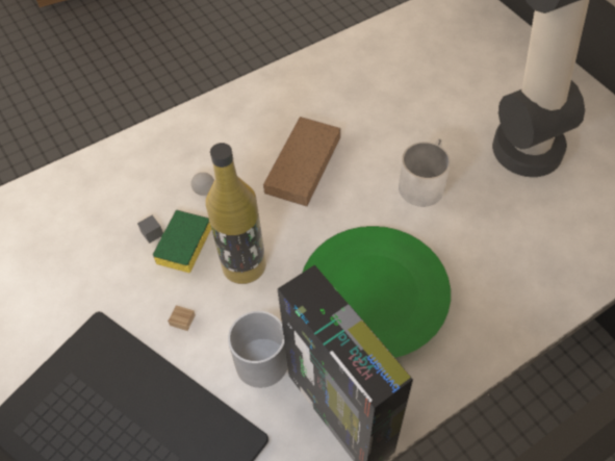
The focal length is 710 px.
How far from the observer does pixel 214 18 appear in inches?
101.11

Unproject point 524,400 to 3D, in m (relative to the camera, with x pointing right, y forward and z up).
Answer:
(0.544, 1.746, -0.425)

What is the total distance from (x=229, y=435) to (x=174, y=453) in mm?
81

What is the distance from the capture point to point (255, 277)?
47.06 inches

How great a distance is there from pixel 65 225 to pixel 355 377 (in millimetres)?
698

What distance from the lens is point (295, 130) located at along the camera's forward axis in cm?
134.9

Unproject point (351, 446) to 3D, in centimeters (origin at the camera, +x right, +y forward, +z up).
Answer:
(6.1, 99.1, -30.3)

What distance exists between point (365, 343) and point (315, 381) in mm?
163

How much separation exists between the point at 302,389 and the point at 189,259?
0.295 metres

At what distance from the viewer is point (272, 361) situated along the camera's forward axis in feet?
3.384

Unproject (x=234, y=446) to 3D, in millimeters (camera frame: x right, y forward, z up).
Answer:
(-105, 1037, -314)

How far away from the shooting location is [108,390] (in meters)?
1.092

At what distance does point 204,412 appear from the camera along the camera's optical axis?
1.068 m

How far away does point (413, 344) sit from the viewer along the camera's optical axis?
3.651 ft

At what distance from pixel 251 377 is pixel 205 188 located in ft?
1.228

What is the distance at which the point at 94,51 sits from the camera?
2.485 meters

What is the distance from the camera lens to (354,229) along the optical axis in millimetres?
1236

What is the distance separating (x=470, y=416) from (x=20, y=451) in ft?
3.516
